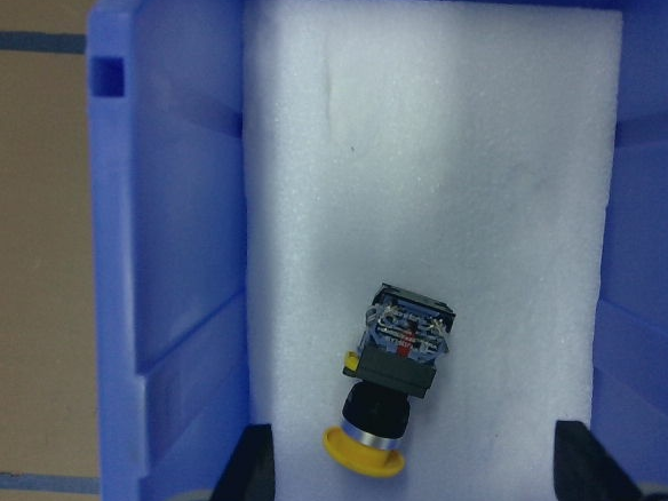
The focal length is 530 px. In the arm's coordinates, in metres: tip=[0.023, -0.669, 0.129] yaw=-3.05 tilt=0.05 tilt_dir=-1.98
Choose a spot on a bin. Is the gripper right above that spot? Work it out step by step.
Bin: at (164, 52)
Where the gripper would land: (396, 374)
Gap right in the image ≈ -0.070 m
Gap up in the image ≈ 0.119 m
Image right, in the arm's axes = (cos(yaw), sin(yaw)) = (cos(-3.05), sin(-3.05)) = (-0.996, -0.091)
Image up, in the arm's axes = (-sin(yaw), cos(yaw)) = (0.091, -0.996)
Move = gap right * image right + gap up * image up = -0.070 * (-0.996, -0.091) + 0.119 * (0.091, -0.996) = (0.081, -0.112) m
Goal = tip + move = (0.023, -0.669) + (0.081, -0.112) = (0.104, -0.781) m
Length of the move = sqrt(0.081^2 + (-0.112)^2) = 0.138 m
Lined up (within 0.02 m)? 0.138 >= 0.02, so no
